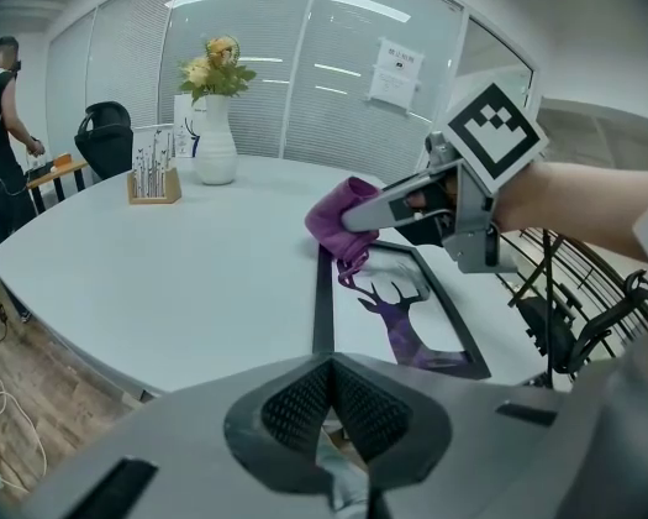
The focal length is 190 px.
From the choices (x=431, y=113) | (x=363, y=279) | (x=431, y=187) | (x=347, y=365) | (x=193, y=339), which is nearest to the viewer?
(x=347, y=365)

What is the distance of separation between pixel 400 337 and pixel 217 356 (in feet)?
0.46

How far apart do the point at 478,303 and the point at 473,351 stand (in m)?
0.10

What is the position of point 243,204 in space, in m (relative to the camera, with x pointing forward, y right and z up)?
(0.322, -0.148, 0.101)

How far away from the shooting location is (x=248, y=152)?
123.7cm

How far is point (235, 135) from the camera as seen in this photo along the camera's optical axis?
1.15 metres

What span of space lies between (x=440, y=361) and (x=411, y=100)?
1.67 metres

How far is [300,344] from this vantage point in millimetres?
131

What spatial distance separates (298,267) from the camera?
0.20m

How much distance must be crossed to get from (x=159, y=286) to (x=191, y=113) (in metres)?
0.89

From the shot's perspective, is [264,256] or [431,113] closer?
[264,256]

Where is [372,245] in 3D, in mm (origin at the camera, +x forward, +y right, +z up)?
(264, 70, 21)

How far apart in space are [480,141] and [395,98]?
1517 mm

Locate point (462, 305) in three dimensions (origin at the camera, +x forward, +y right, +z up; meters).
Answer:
(0.197, 0.173, -0.058)

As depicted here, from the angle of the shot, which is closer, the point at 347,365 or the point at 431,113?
the point at 347,365

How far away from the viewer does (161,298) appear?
0.439ft

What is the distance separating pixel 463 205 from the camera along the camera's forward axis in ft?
0.41

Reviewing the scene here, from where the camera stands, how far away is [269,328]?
13.7 cm

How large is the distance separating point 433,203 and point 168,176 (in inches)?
16.13

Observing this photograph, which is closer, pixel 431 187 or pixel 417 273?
pixel 431 187

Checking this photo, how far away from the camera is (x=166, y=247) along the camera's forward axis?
18.8cm

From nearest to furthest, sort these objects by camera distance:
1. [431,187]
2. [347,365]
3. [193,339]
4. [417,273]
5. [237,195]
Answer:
1. [347,365]
2. [193,339]
3. [431,187]
4. [417,273]
5. [237,195]

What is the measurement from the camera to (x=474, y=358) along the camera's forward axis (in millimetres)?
128
